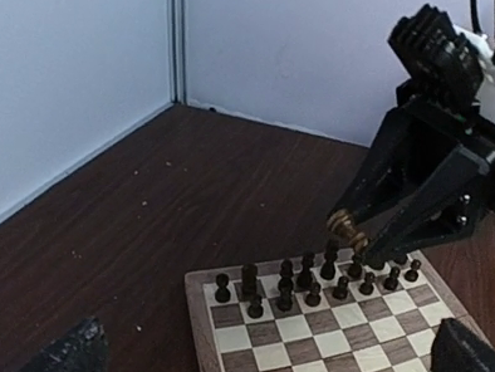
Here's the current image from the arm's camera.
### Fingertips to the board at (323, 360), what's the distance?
31.5 cm

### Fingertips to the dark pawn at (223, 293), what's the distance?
34.9 cm

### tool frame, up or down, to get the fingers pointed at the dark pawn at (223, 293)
down

